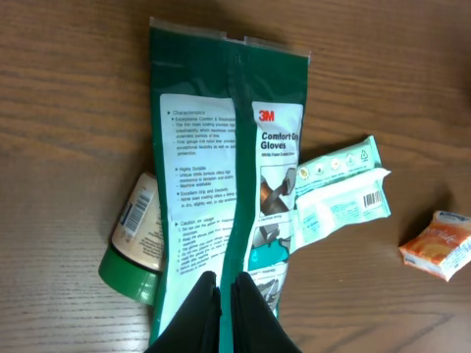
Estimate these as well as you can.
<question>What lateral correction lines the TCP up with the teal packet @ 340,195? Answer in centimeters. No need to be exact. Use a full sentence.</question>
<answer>Lining my fingers up with the teal packet @ 340,195 takes a sideways move of 11 cm to the right.</answer>
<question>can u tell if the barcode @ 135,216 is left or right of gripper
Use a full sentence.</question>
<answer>Relative to the end effector, the barcode @ 135,216 falls on the left.</answer>
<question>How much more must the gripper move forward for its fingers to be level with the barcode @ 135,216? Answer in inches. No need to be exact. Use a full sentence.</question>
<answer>The fingertips would draw level with the barcode @ 135,216 after a forward move of 5 in.</answer>
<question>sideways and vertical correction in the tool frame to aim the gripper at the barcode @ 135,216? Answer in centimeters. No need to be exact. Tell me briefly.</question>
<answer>Move 6 cm to the left and 5 cm down.</answer>
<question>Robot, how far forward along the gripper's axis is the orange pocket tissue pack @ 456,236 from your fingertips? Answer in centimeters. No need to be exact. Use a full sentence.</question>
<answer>Looking down the gripper's axis, the fingertips are behind the orange pocket tissue pack @ 456,236 by 19 cm.</answer>
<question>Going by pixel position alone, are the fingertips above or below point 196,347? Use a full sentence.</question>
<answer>In the shot, the fingertips are above point 196,347.</answer>
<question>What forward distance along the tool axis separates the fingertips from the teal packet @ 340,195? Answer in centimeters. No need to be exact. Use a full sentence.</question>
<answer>The approach depth from the fingertips to the teal packet @ 340,195 is about 19 cm.</answer>
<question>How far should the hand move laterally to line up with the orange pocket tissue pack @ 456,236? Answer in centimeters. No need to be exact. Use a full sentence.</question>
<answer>The lateral shift required before the jaws line up with the orange pocket tissue pack @ 456,236 is 24 cm to the right.</answer>
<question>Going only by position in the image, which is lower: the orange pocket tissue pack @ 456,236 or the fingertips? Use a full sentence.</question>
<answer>The fingertips are lower in the image.</answer>
